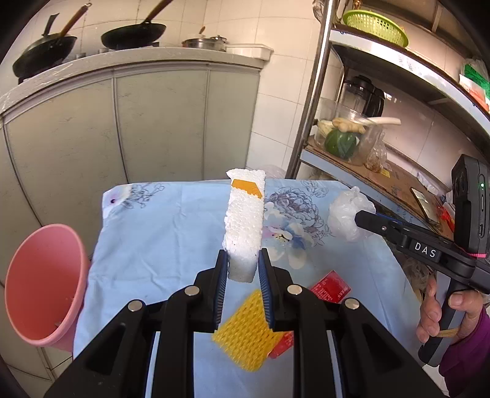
Query: Filling the blank in 'the red packet at pixel <330, 286> is to the ___ of the long white foam block at pixel <245, 220>', which word makes it false, right or left?
Result: left
Query: In a depth visualization where nearer surfaces are drawn brighter, which would appear brighter, the long white foam block at pixel <245, 220> or the red packet at pixel <330, 286>?
Result: the long white foam block
Query: To keep the red packet at pixel <330, 286> from colliding with the long white foam block at pixel <245, 220>, which sideways direction in the image should it not be moved, right or left?
Result: left
Query: If the camera may only move in a straight line, which of the long white foam block at pixel <245, 220> or the red packet at pixel <330, 286> is the shorter trip to bump?
Result: the long white foam block
